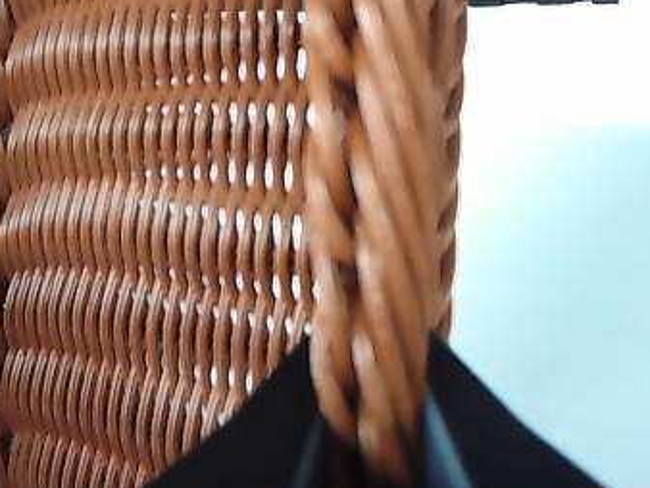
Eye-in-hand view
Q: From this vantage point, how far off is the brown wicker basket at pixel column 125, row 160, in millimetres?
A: 215 millimetres
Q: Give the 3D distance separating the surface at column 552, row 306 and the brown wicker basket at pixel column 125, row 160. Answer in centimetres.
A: 27.8 centimetres
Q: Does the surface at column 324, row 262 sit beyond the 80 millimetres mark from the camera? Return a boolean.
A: True
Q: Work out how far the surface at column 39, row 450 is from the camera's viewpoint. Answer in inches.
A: 9.4 inches
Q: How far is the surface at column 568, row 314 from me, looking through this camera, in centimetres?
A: 42.9 centimetres
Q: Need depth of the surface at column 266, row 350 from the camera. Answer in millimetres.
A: 188 millimetres
